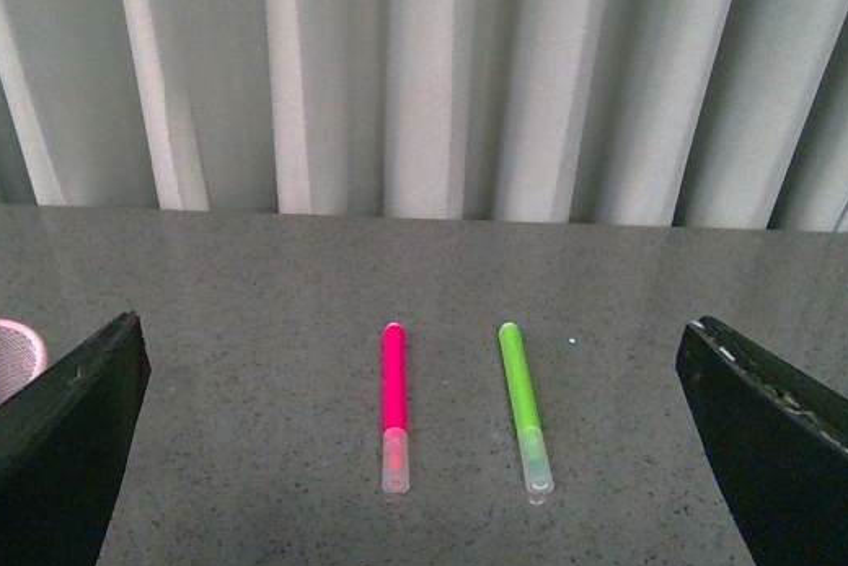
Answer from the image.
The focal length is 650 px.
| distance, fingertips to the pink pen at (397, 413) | 34.1cm |
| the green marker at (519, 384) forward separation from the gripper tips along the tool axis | 23.8cm |
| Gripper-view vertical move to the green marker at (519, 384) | down |
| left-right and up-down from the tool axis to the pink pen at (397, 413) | 2.3cm to the right and 26.5cm down |
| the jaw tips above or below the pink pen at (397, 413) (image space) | above |
